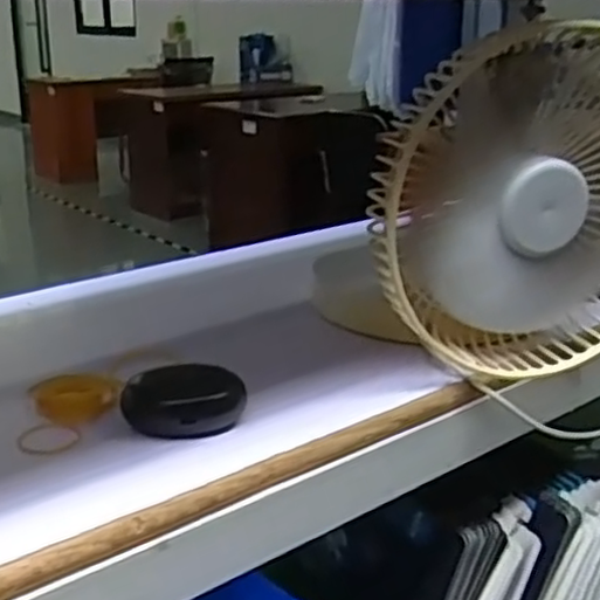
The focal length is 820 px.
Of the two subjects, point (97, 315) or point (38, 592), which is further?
point (97, 315)

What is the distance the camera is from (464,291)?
49.3cm

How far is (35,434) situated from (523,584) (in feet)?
1.202

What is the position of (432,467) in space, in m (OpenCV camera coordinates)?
(0.076, 0.097, 0.482)

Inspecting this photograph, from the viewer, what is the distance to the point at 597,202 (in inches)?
21.16

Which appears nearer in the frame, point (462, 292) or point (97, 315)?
point (462, 292)

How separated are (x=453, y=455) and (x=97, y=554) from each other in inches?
9.14

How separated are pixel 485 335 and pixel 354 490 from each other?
146 millimetres

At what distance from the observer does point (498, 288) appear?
49.8 centimetres

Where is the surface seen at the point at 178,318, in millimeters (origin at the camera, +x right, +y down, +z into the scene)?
(-98, 15, 655)

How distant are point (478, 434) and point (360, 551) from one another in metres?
0.163

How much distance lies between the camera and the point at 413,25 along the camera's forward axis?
1000mm

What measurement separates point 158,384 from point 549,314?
0.256 m

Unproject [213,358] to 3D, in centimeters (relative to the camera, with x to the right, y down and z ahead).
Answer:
(-5.8, 3.9, 55.1)

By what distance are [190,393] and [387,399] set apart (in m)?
0.113

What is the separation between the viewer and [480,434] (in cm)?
50.8

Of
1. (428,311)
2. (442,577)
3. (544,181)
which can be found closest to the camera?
(544,181)

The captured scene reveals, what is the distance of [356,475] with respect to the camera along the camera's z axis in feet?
1.462

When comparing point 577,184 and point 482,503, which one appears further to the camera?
point 482,503

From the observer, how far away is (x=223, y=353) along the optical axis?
54.9 centimetres

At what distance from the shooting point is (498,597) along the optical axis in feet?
1.916

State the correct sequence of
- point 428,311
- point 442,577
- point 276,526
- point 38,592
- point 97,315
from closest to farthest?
point 38,592 → point 276,526 → point 428,311 → point 442,577 → point 97,315

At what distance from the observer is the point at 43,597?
34.4 centimetres
